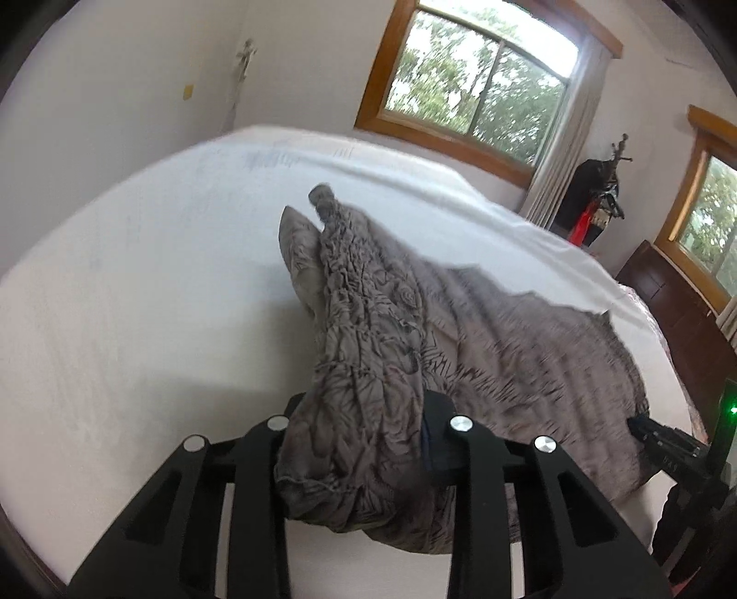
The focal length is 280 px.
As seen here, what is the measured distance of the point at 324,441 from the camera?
0.070 metres

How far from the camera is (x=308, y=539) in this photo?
9.5 cm

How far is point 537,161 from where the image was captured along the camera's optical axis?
181.3 cm

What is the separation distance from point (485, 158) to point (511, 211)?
1.610ft

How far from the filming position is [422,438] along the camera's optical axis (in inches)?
2.97

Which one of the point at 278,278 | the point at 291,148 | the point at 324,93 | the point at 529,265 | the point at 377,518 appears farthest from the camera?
the point at 324,93

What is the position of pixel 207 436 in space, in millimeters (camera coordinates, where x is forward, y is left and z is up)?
(129, 91, -73)

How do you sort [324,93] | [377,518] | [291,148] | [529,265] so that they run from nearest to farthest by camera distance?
[377,518]
[529,265]
[291,148]
[324,93]

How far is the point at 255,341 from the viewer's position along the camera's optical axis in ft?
0.626

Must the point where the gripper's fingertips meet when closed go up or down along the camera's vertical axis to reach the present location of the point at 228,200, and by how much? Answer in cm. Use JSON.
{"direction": "up", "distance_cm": 19.0}

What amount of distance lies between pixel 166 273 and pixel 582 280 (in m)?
0.752

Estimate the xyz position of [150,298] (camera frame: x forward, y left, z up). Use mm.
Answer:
(187, 184, 6)

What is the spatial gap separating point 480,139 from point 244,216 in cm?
215.6

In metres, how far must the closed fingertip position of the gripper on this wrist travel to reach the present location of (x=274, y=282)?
0.154

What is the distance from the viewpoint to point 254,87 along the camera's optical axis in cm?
139.2

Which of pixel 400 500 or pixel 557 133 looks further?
pixel 557 133

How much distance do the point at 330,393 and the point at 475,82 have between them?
92.93 inches

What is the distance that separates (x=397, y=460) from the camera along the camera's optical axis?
0.073m

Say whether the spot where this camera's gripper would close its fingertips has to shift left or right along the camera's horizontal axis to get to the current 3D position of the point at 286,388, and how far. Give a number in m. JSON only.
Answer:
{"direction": "left", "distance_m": 0.052}

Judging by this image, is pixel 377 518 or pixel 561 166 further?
pixel 561 166

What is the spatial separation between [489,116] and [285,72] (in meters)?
1.529

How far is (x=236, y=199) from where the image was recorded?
1.210 feet

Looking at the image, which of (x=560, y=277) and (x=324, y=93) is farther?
(x=324, y=93)

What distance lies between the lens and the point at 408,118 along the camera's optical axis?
172.8cm

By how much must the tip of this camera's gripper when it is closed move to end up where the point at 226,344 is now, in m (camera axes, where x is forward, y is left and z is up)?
(0.051, 0.101, 0.008)

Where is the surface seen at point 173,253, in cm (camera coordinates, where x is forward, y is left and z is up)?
(23.9, 20.2, 5.4)

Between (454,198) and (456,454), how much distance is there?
729 millimetres
